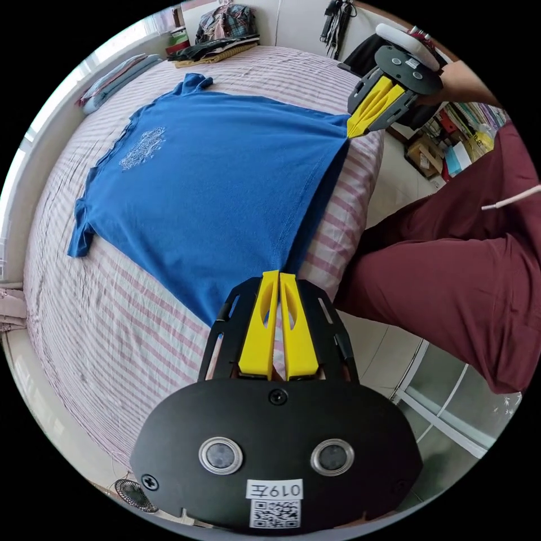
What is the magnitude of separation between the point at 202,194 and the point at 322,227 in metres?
0.256

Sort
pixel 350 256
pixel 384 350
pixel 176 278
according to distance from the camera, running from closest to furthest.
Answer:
pixel 176 278 → pixel 350 256 → pixel 384 350

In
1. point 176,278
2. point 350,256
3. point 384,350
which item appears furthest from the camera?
point 384,350

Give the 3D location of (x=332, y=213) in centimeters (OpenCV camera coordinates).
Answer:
(12.0, -12.3, 29.9)

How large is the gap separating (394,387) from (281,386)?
2.196 meters

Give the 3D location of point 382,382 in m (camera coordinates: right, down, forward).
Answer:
(1.139, 1.131, 1.192)

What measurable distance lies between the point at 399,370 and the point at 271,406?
2.054 m

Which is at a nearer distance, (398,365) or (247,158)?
(247,158)

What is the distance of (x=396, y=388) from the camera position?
121.1 centimetres

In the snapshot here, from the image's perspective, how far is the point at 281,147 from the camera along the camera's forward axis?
294mm

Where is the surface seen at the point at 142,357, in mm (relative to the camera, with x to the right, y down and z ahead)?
(-346, 220, 296)

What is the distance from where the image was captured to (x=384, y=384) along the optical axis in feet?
3.930

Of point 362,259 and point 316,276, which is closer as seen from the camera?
point 316,276

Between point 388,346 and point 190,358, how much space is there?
1.607m

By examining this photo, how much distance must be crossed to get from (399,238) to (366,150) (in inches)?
12.52

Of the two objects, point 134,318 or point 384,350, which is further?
point 384,350

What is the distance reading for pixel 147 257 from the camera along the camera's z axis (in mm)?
287

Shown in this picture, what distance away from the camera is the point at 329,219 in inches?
11.76

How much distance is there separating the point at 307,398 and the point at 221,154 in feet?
1.389

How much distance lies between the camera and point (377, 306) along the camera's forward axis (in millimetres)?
314

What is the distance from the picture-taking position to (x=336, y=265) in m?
0.317

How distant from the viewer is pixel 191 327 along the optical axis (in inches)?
11.90

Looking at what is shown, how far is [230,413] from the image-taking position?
0.140 ft
